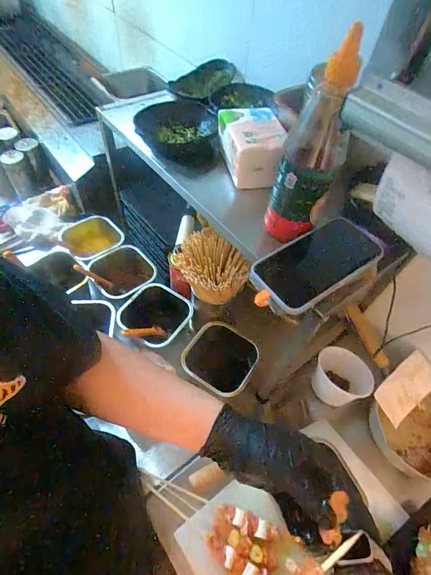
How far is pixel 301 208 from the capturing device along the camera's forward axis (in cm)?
41.3

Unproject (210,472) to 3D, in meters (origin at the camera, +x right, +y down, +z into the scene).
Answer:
(-0.009, 0.330, 0.572)

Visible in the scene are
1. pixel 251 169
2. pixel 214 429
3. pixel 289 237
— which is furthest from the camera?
pixel 251 169

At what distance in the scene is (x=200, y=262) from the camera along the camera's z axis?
568 millimetres

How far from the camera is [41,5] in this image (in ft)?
4.456

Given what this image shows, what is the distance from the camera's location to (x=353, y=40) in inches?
11.37

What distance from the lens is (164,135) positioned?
0.588 m

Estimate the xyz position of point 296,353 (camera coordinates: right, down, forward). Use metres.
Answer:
(0.170, 0.138, 0.670)

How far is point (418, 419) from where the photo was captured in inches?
27.10

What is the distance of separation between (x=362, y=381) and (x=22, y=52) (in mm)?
1348

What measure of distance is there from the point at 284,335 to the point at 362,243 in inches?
10.69

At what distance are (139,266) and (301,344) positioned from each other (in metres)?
0.427

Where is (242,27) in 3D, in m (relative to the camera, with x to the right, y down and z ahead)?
(0.058, -0.561, 0.694)

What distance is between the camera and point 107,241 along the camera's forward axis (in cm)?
82.4

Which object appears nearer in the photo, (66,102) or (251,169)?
(251,169)

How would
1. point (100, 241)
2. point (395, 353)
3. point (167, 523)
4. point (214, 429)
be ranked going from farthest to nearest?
point (100, 241)
point (395, 353)
point (167, 523)
point (214, 429)

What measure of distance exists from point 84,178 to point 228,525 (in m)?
0.818

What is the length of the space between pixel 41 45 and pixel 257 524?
4.622 ft

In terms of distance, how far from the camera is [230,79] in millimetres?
670

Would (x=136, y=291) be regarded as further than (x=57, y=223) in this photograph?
No

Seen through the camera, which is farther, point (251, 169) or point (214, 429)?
point (251, 169)

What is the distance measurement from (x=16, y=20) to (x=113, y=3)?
0.326 m

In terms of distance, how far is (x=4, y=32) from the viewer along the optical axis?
3.418 feet
